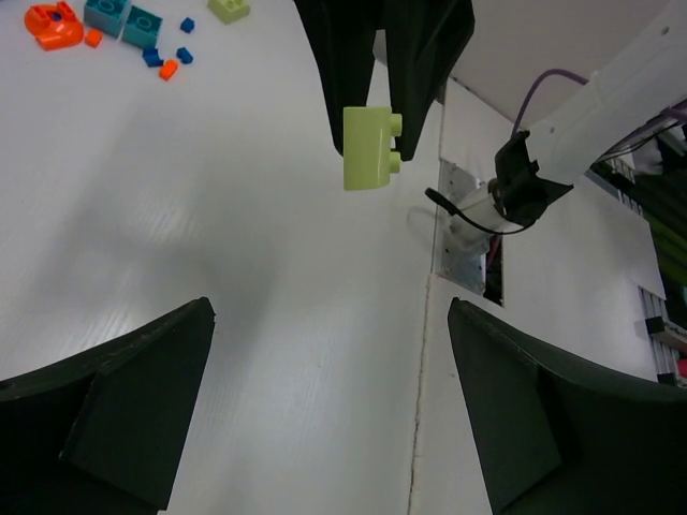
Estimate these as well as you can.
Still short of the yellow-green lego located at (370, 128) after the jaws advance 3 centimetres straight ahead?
Yes.
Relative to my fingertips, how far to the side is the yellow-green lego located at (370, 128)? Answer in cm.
1.6 centimetres right.
